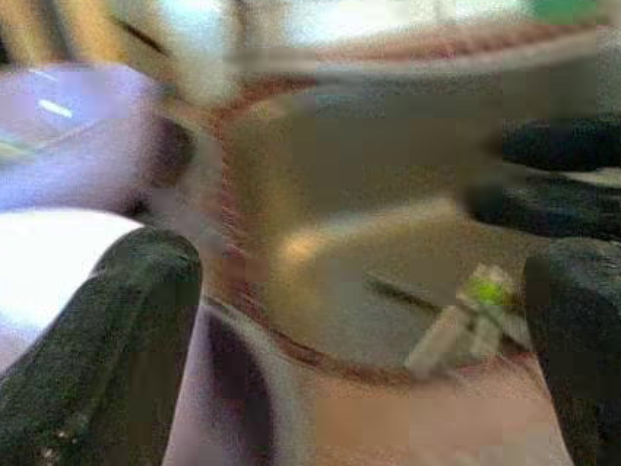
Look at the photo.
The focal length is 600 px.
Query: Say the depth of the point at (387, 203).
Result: ~53.2 cm
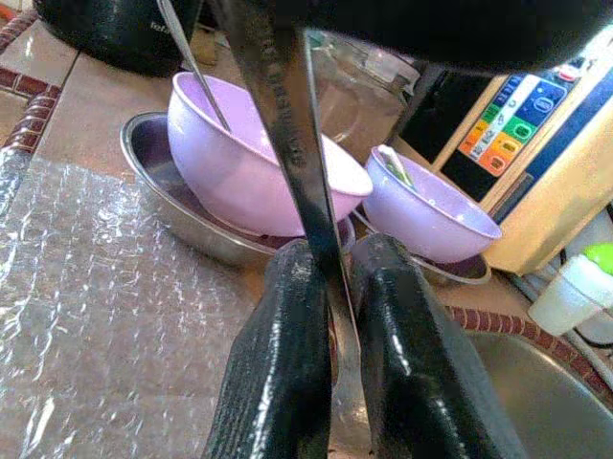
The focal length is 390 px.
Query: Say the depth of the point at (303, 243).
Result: ~8.9 cm
